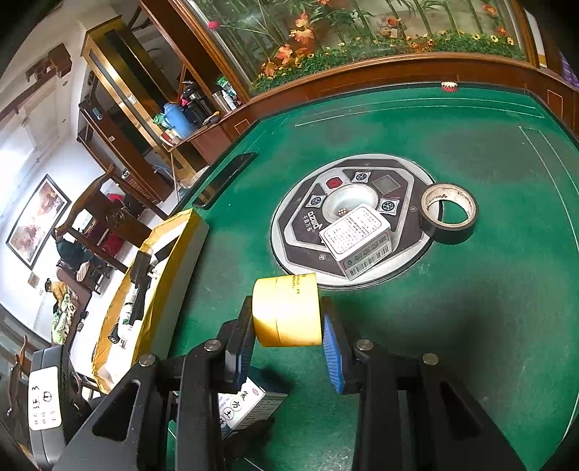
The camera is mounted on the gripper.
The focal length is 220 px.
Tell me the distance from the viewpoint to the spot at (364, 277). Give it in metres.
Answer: 0.173 metres
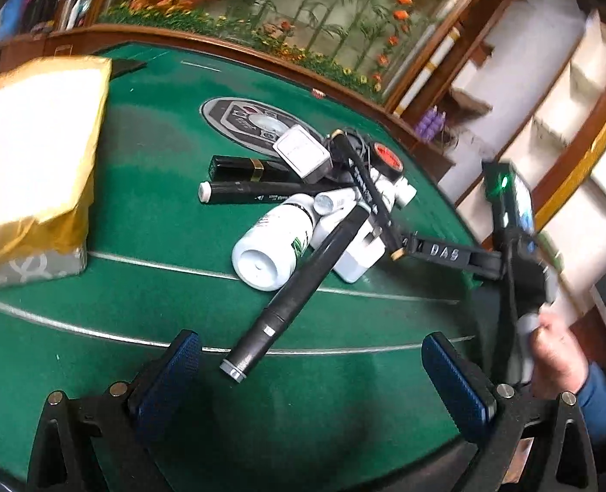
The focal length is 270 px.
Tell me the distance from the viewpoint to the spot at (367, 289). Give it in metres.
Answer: 0.197 metres
